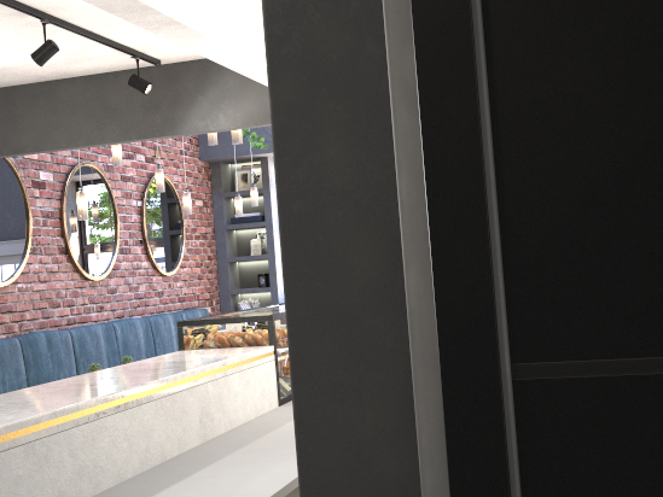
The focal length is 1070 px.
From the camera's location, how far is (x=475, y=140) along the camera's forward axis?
986mm

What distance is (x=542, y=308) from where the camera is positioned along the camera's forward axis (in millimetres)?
988

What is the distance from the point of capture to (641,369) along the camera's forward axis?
0.97 m

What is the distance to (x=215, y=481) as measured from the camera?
11.3 feet

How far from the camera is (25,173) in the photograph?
942 centimetres

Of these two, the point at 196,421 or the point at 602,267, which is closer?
the point at 602,267

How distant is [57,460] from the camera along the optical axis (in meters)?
3.14

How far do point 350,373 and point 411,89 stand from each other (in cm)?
28

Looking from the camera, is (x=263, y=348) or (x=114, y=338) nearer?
(x=263, y=348)

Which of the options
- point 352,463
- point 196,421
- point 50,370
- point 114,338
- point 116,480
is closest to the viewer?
point 352,463

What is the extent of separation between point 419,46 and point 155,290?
1117 cm

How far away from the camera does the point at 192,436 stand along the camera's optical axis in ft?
13.7

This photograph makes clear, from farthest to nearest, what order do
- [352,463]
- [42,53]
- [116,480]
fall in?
[42,53]
[116,480]
[352,463]

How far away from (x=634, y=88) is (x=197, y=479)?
2776 millimetres

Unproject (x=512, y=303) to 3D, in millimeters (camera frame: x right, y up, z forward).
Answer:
(166, -51, 995)

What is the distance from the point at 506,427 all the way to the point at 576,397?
0.07 m

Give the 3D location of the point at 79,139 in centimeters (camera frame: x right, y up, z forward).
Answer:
(-179, 77, 750)

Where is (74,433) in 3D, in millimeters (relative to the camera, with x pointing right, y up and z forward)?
(-790, -570, 3252)

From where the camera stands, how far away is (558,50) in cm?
98

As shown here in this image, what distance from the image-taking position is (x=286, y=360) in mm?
5443

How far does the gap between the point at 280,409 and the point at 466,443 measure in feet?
13.8

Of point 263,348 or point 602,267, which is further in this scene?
point 263,348

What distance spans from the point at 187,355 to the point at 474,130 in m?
4.16
